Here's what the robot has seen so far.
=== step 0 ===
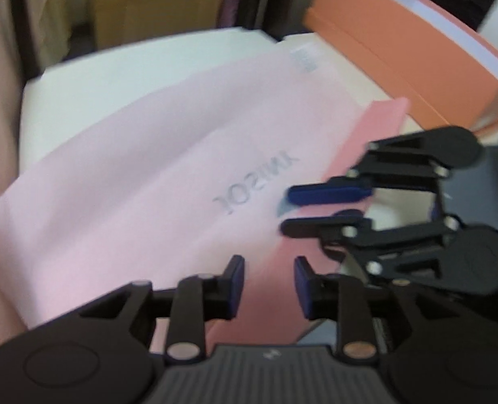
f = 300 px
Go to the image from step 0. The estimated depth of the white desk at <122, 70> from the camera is 31.3cm.
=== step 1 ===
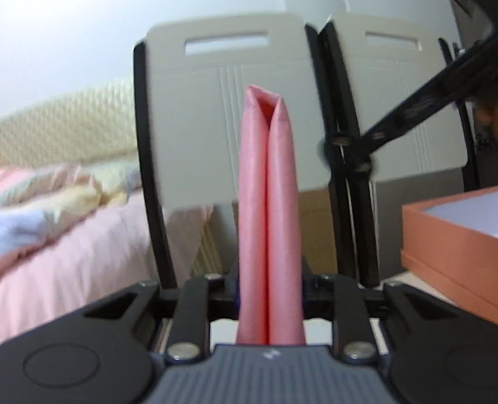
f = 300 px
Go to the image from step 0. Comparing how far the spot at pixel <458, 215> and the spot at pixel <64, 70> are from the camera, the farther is the spot at pixel <64, 70>.
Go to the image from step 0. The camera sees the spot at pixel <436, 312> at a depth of 7.3cm.
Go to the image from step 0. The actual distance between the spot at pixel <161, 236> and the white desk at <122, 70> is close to 22.7cm.
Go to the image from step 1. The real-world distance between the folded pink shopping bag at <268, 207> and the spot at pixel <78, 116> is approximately 142.7cm.
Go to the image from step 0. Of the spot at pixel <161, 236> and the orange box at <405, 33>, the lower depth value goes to the spot at pixel <161, 236>.
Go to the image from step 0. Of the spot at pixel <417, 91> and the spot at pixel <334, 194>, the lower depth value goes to the spot at pixel <334, 194>.
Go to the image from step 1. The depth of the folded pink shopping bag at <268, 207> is 11.9cm.
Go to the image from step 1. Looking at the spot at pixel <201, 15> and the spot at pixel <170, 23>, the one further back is the spot at pixel <201, 15>.
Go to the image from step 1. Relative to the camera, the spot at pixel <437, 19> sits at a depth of 61.8cm.
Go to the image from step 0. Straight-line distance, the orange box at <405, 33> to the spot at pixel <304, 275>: 35.6cm.
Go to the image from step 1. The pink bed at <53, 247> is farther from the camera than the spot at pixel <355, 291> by 27.2cm.
